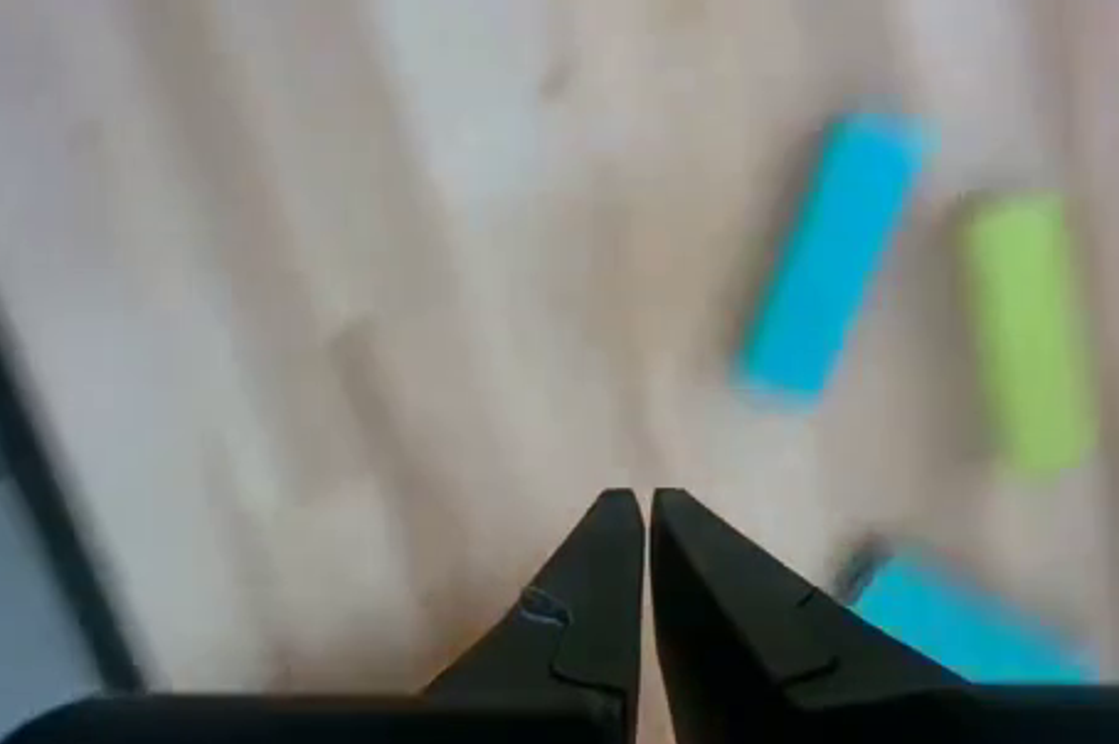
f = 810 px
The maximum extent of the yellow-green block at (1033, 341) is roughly 7.6 cm.
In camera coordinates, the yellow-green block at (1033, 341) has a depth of 21.2 cm.
